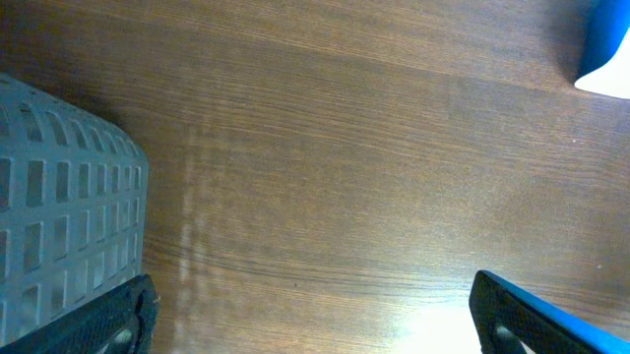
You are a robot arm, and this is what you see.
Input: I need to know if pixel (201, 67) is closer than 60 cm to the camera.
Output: Yes
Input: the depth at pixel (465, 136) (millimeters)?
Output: 383 mm
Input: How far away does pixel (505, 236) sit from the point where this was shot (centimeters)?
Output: 38.7 cm
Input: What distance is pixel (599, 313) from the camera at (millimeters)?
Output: 393 mm
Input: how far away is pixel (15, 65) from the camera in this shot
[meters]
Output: 0.357 m
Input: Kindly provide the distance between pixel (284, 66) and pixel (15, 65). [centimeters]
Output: 30.3 cm
